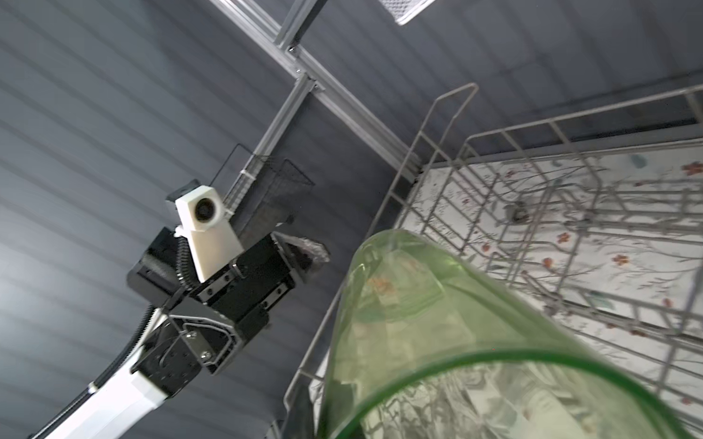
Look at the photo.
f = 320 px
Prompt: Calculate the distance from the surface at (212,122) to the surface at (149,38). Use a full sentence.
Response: The segment joining the surface at (212,122) and the surface at (149,38) has a length of 18.9 cm.

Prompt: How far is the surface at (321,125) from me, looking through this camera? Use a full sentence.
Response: The depth of the surface at (321,125) is 80.8 cm.

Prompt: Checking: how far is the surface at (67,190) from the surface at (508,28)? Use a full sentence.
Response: The surface at (508,28) lies at a distance from the surface at (67,190) of about 79.8 cm.

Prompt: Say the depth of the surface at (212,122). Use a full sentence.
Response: The surface at (212,122) has a depth from the camera of 68.2 cm.

